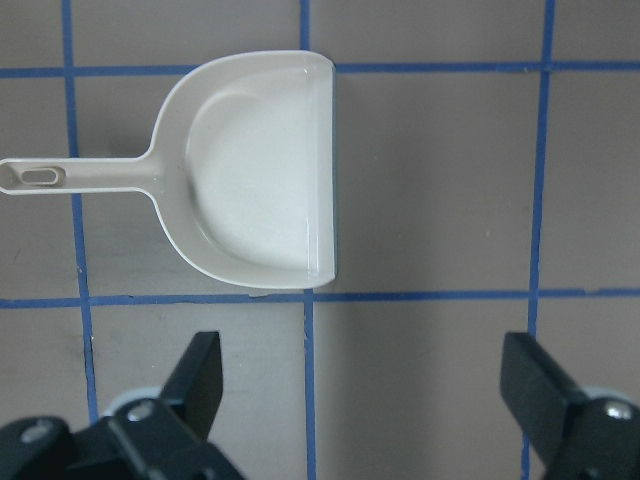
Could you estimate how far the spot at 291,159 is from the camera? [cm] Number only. 49.4
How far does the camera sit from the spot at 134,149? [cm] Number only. 49.1
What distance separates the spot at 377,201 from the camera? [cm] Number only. 49.0
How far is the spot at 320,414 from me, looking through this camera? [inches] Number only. 19.4
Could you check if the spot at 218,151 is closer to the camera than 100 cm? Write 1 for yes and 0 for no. 1
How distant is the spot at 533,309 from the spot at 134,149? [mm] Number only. 457
